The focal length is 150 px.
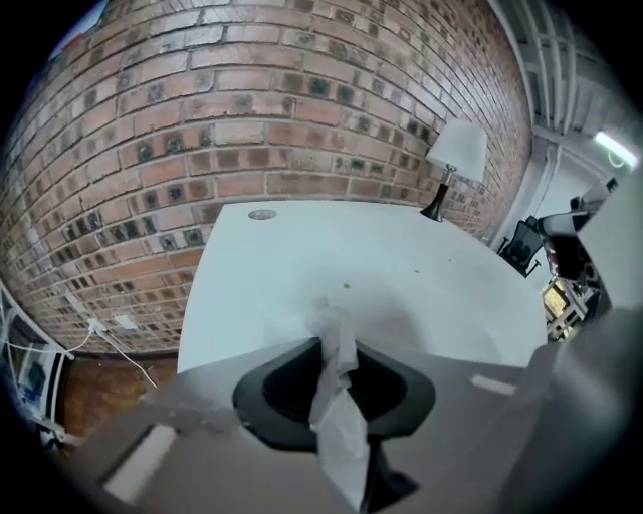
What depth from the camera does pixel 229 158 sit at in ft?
0.886

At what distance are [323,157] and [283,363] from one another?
43.5 centimetres

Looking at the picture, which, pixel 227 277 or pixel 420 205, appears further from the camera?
pixel 420 205

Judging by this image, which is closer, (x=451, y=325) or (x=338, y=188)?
(x=451, y=325)

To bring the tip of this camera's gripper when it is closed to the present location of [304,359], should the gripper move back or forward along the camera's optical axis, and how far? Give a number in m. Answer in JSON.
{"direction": "back", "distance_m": 0.031}

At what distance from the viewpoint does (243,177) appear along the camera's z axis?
310mm

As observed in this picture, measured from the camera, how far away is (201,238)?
34.8 cm

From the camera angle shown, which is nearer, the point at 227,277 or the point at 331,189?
the point at 227,277

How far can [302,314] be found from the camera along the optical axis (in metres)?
0.138

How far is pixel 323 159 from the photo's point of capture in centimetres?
35.6

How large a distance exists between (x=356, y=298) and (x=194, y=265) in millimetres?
491

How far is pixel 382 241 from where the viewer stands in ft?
0.906

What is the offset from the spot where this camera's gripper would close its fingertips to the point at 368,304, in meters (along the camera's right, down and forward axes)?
(0.037, -0.007, 0.047)

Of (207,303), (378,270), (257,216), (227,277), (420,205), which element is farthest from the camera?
(420,205)

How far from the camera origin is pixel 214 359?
9.0 cm

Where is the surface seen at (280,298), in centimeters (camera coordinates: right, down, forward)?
(-4.6, 3.7, 14.7)

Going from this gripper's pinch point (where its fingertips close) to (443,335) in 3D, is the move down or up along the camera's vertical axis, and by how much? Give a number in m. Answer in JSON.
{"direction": "down", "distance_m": 0.028}

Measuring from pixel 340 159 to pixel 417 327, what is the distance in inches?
16.81

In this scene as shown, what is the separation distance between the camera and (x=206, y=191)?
28.9 centimetres

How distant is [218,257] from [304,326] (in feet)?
0.490

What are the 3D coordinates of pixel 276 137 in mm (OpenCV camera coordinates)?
(-115, -288, 282)

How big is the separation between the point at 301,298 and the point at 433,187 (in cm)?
76.3

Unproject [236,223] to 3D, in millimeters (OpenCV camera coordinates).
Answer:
(-168, -72, 256)

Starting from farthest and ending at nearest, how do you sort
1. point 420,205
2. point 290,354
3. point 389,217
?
1. point 420,205
2. point 389,217
3. point 290,354

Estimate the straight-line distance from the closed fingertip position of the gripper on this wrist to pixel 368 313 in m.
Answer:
0.052

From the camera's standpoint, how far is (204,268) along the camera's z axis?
160mm

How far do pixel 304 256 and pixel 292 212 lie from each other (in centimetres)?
16.3
